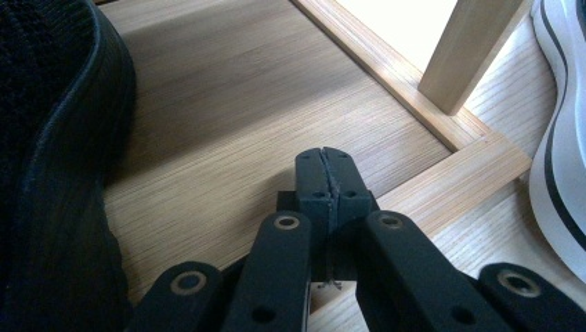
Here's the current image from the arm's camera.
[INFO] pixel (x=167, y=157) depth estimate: 12.2 cm
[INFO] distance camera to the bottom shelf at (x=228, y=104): 13.8 cm
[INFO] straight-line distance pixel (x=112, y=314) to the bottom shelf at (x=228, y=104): 9.1 cm
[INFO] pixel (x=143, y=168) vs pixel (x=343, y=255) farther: pixel (x=143, y=168)
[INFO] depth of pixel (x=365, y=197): 7.5 cm
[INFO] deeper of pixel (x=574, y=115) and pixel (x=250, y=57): pixel (x=250, y=57)
